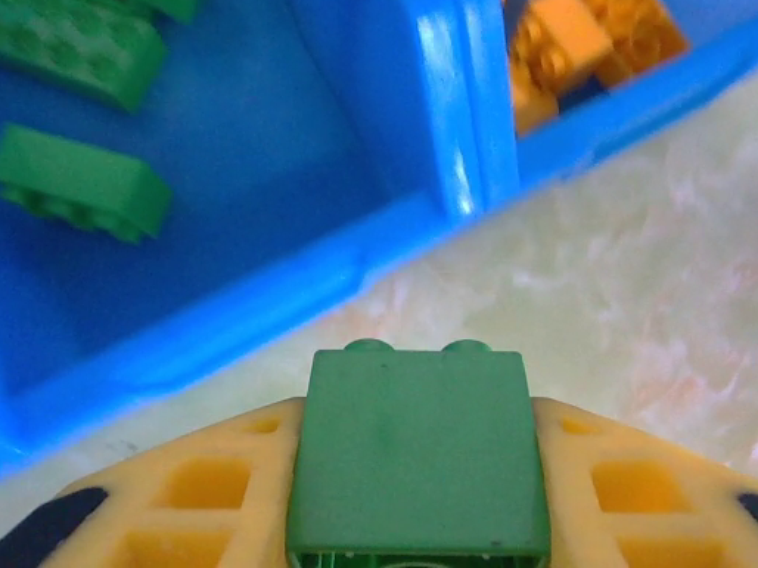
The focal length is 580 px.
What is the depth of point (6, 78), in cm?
22.7
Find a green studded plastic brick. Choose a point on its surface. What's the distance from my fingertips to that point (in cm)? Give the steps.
Where the fingertips would meet: pixel (416, 394), depth ≈ 9.5 cm
Green studded plastic brick: pixel (93, 188), depth ≈ 18.9 cm
Forward = object depth − fingertip depth = 18.9 − 9.5 = 9.4 cm
Right of the fingertips ≈ -10.5 cm
Down from the fingertips ≈ -3.8 cm
Total distance = √(forward² + right² + down²) = √(9.4² + (-10.5)² + (-3.8)²) = 14.6 cm
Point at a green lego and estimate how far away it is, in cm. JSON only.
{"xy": [58, 36], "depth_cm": 21.4}
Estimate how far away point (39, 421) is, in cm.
15.0
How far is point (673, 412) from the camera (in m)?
0.219
